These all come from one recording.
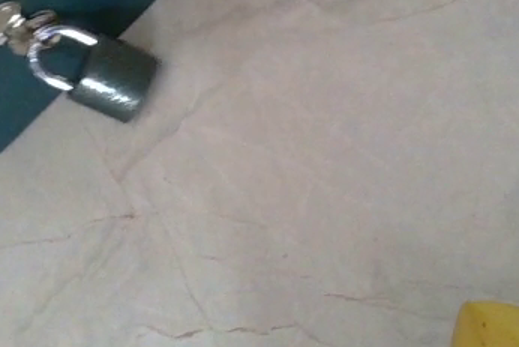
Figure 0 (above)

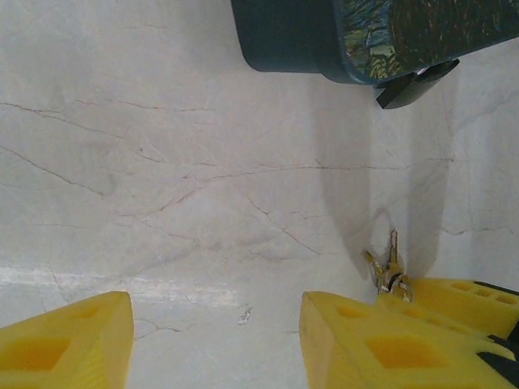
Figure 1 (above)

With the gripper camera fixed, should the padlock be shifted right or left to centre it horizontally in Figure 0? right
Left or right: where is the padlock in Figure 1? right
